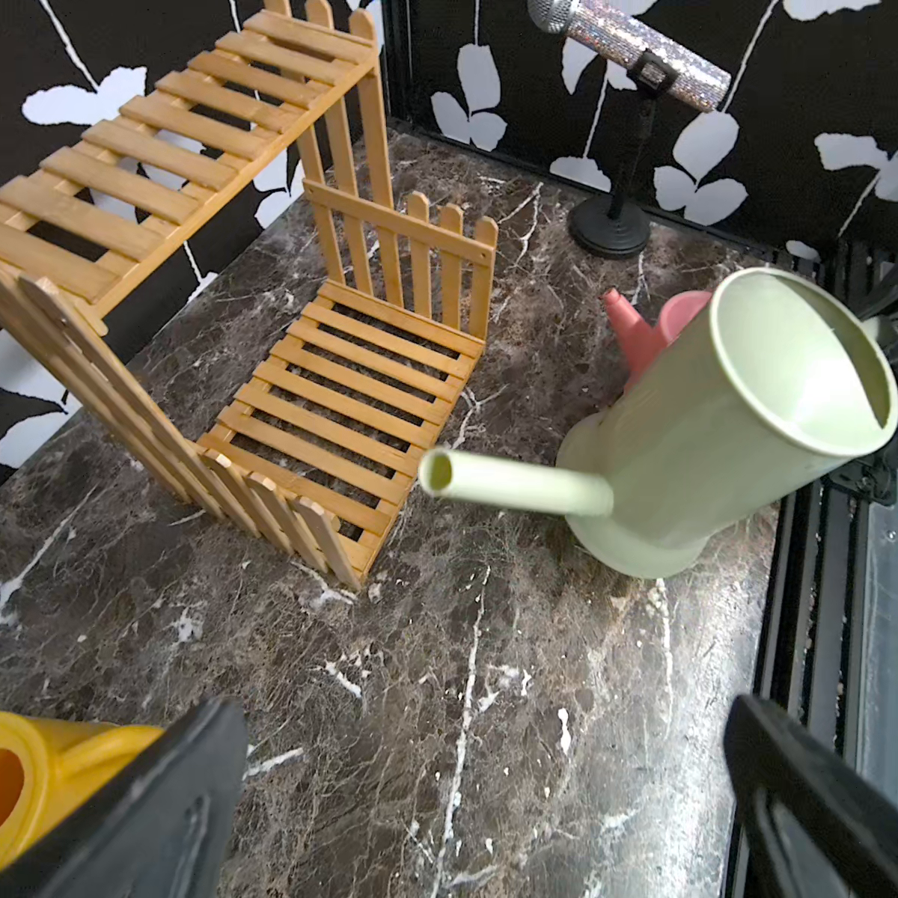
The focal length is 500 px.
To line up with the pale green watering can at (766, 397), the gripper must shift right.
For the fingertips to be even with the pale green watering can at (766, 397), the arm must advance 16 centimeters.
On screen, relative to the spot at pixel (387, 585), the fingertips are lower.
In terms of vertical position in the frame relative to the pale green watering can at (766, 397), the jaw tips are further down.
